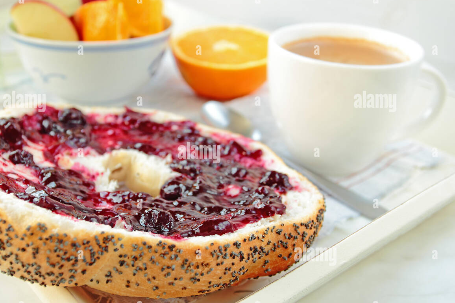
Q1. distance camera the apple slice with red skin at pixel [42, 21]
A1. Approximately 0.490 metres.

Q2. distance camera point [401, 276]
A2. Approximately 0.377 metres.

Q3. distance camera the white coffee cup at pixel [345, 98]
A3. Approximately 0.422 metres.

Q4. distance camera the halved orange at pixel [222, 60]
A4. Approximately 0.536 metres.

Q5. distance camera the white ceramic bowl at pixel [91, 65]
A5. Approximately 0.491 metres.

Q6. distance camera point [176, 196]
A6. Approximately 0.377 metres.

